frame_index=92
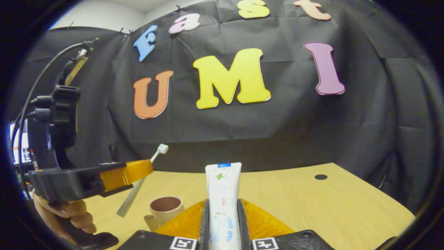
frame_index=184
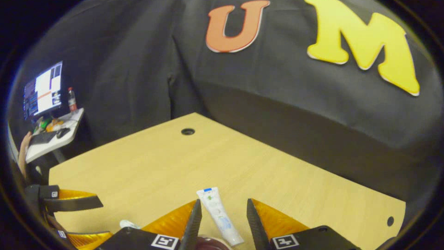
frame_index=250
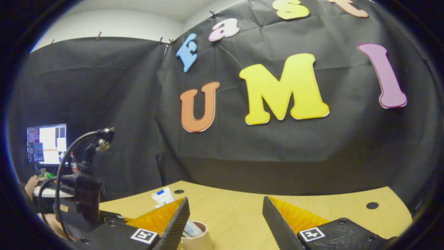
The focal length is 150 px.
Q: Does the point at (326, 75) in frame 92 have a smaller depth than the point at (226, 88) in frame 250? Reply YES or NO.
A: YES
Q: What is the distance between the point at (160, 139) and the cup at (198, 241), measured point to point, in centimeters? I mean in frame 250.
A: 96.8 cm
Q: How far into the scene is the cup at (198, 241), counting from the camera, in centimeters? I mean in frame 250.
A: 20.4 cm
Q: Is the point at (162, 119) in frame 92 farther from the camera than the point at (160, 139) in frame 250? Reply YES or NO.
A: NO
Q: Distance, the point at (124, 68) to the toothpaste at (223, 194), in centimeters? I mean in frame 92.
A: 131.3 cm
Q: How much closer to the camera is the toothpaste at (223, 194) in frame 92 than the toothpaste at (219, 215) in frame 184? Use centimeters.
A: 9.3 cm
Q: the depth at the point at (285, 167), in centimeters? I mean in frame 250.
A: 52.1 cm
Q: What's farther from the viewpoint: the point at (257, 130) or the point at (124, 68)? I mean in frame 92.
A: The point at (124, 68)
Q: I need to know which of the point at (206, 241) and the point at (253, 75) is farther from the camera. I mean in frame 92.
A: The point at (253, 75)
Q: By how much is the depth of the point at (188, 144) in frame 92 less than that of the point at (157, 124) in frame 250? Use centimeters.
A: 37.4 cm
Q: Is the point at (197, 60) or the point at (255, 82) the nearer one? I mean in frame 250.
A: The point at (255, 82)
